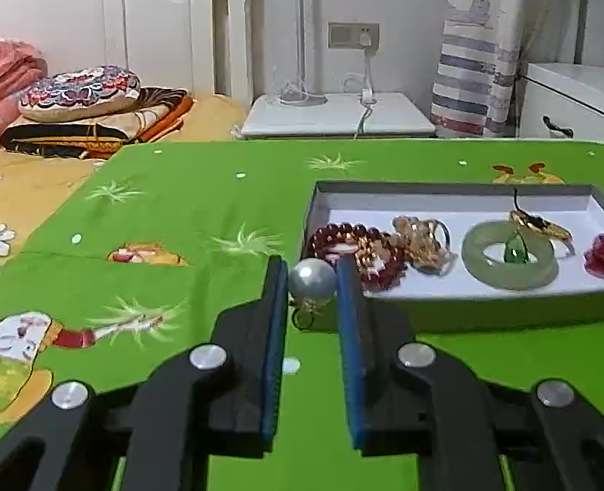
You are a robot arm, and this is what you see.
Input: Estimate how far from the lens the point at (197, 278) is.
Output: 0.348m
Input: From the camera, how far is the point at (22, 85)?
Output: 1.257m
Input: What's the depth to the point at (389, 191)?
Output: 0.421m
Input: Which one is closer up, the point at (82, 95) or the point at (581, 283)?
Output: the point at (581, 283)
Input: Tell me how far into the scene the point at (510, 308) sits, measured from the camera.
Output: 0.274m
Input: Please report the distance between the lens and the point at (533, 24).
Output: 0.891m
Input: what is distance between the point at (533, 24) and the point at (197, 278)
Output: 0.997m
